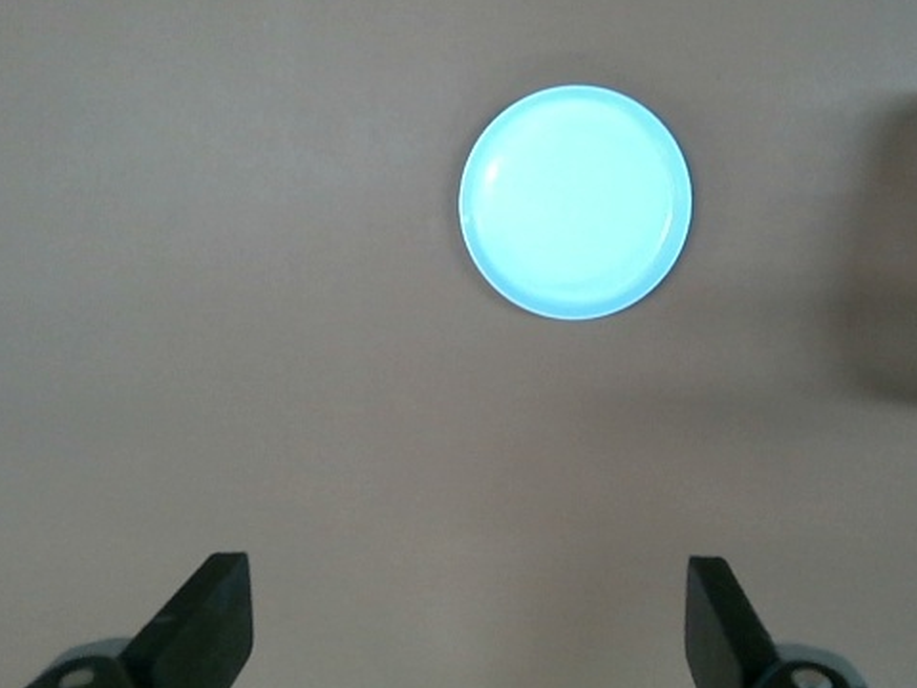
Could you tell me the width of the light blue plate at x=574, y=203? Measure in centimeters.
18.5 cm
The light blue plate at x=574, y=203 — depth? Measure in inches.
23.8 in
